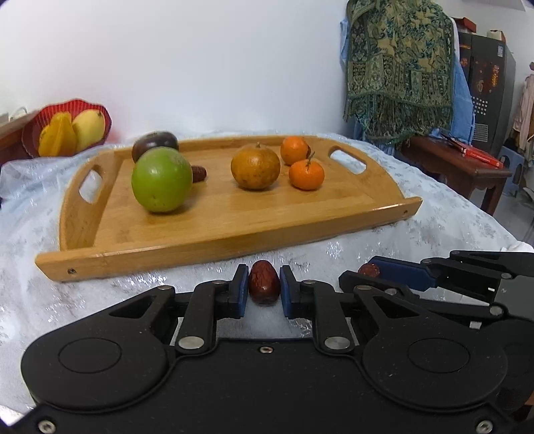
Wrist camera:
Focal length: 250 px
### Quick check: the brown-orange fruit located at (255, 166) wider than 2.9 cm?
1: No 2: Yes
2

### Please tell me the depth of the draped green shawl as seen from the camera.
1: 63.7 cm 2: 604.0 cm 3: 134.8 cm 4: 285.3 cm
1

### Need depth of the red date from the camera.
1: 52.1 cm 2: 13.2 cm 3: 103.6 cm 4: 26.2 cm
2

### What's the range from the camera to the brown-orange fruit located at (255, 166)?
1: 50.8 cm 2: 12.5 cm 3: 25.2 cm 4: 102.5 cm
3

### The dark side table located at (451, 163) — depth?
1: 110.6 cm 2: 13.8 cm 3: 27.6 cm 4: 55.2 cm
4

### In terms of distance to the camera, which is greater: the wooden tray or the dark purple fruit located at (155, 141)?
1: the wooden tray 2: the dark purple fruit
2

